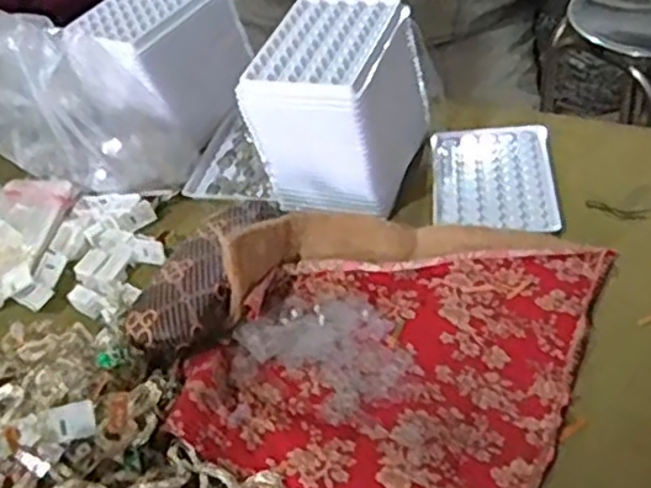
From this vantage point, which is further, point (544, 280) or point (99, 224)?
point (99, 224)

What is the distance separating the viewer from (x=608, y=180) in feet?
1.966

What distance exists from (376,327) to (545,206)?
6.79 inches

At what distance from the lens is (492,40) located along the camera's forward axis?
1.795 meters

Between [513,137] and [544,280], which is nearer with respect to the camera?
[544,280]

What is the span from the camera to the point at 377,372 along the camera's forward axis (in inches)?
19.84

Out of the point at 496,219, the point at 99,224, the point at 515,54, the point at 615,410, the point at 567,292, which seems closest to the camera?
the point at 615,410

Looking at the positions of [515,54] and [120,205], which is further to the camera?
[515,54]

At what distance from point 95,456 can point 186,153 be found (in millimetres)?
308

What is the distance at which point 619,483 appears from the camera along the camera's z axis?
0.433m

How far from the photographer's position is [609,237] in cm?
55.9

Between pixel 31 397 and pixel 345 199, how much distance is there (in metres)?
0.264

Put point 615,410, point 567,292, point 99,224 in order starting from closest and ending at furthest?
point 615,410 < point 567,292 < point 99,224

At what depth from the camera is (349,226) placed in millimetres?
585

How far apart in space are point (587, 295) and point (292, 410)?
21.0 centimetres

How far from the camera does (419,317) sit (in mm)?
522

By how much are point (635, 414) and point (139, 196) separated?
1.377 ft

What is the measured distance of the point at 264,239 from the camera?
0.544 metres

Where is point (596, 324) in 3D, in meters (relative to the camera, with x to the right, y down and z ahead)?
(0.180, 0.054, 0.507)

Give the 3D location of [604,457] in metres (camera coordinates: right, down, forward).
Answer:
(0.162, 0.124, 0.445)

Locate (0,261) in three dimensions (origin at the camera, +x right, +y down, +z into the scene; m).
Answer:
(-0.259, 0.014, 0.651)

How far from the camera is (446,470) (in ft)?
1.471

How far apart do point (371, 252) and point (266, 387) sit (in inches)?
5.01
